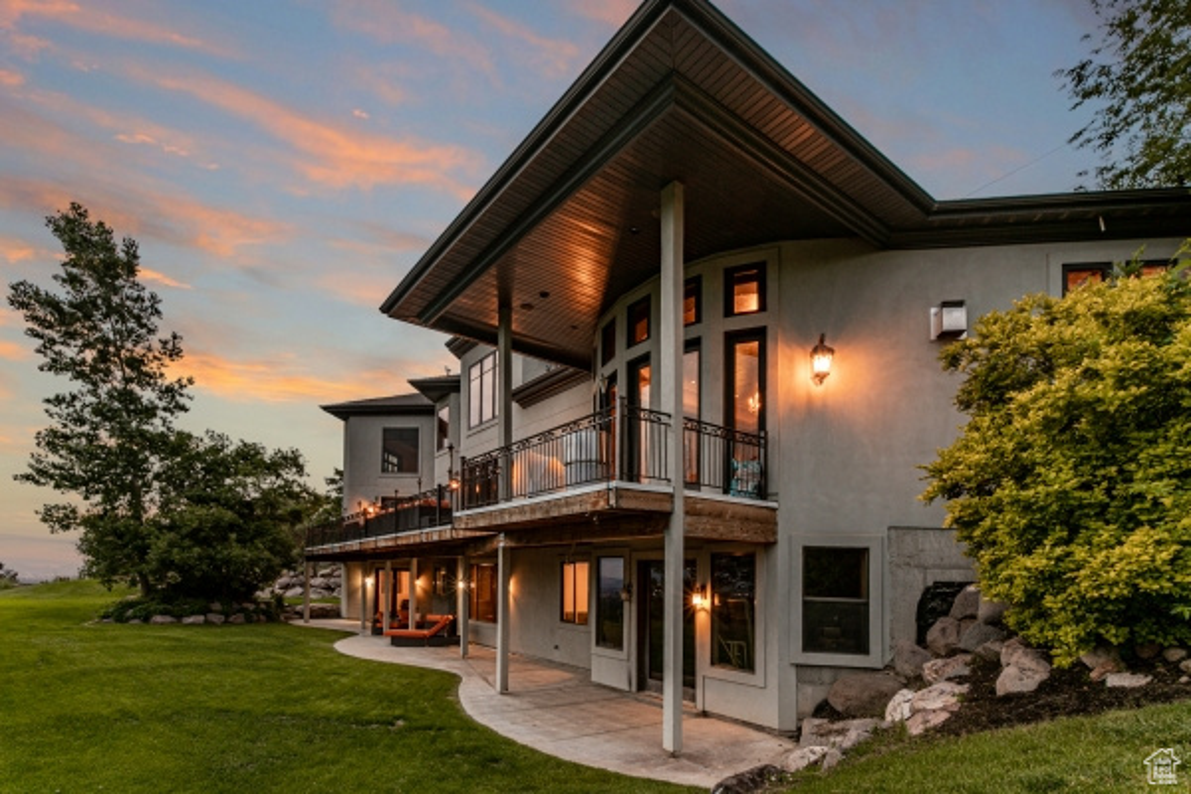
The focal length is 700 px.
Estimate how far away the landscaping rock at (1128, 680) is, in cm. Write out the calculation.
Edges: (1104, 678), (1151, 681)
Physical size ≈ 37.2 cm
Size in the image = sqrt((1151 - 1104)^2 + (681 - 678)^2) = 47 px
Depth = focal length * physical size / size in the image = 700 * 37.2 / 47 = 554.0 cm
